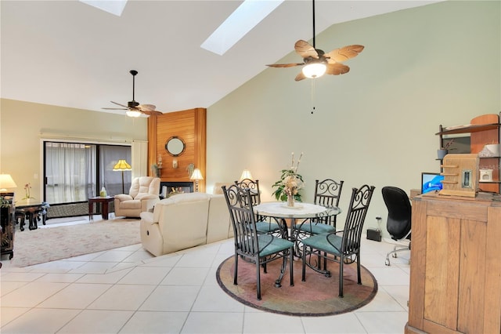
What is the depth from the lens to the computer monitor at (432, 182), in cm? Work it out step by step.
Edges: (421, 180), (443, 180)
Actual size across the view: about 30.2 cm
Size in the image = 443 - 421 = 22 px
Focal length: about 230 px
Distance from the camera = focal length * actual size / size in the image = 230 * 30.2 / 22 = 315.7 cm
